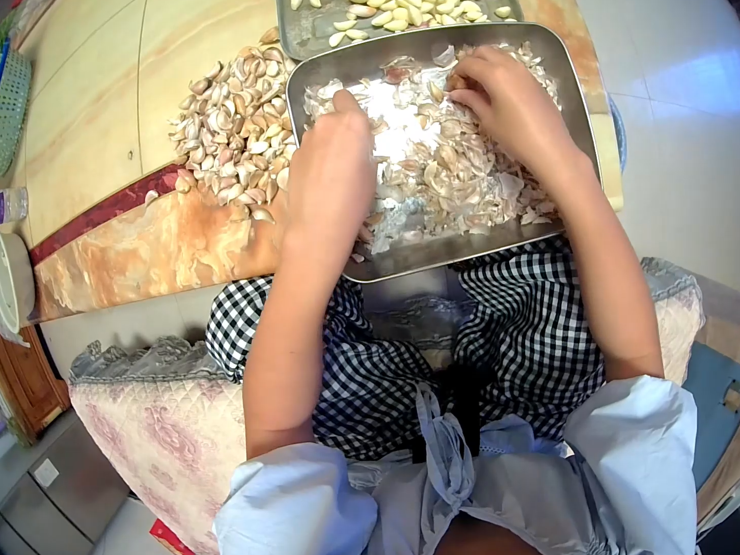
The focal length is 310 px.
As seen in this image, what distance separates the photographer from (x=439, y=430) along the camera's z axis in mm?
277

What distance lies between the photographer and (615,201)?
265mm

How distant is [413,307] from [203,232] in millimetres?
441

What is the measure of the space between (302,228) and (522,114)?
167mm

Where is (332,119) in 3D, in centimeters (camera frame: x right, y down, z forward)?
(-2.5, -10.1, 18.2)

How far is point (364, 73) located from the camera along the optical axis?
0.792 feet

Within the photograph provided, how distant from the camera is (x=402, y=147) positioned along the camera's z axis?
10.39 inches

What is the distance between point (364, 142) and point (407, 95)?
0.104 m

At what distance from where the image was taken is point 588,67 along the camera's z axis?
22.4 cm

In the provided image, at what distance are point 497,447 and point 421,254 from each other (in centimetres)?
27.1

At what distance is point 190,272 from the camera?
1.020ft

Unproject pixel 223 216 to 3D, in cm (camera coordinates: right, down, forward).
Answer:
(-15.0, -6.1, 29.1)

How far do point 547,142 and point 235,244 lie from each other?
293 millimetres

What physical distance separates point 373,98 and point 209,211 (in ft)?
0.646

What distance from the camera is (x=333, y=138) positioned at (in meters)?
0.183

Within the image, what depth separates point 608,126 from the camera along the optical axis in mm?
242

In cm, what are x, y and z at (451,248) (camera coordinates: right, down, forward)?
(7.7, -2.8, 29.1)

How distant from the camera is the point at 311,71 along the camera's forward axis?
0.220 m

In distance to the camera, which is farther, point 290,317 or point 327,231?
point 290,317
